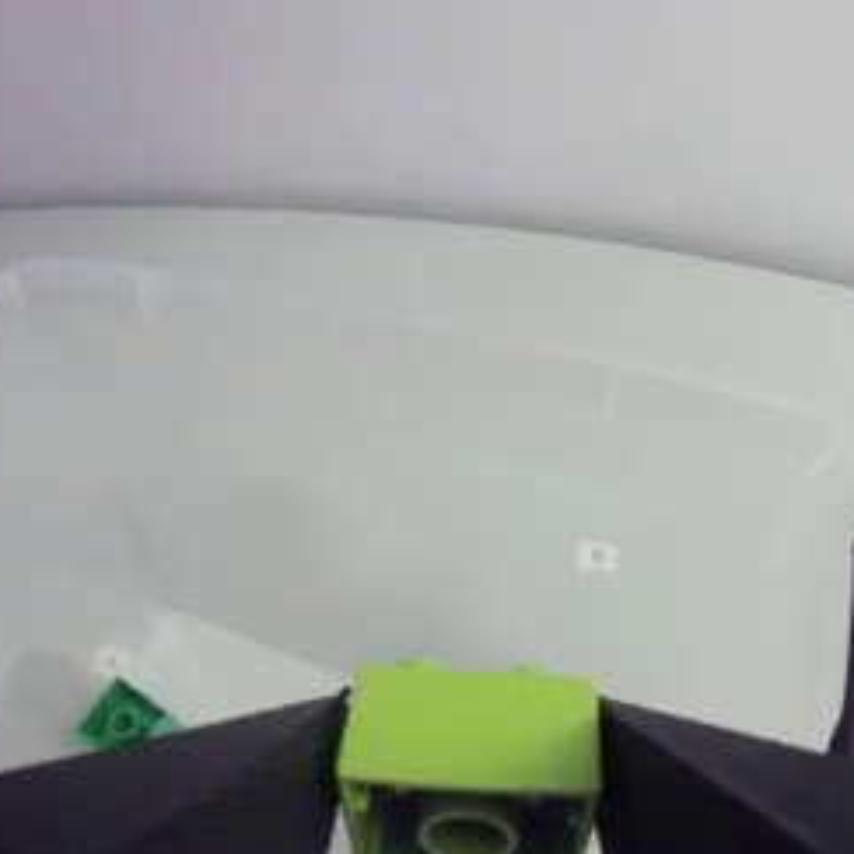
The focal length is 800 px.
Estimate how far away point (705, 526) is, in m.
0.215
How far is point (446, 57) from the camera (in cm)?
46.6
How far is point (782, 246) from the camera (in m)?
0.518
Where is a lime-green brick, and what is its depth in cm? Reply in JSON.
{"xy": [470, 792], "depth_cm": 11.4}
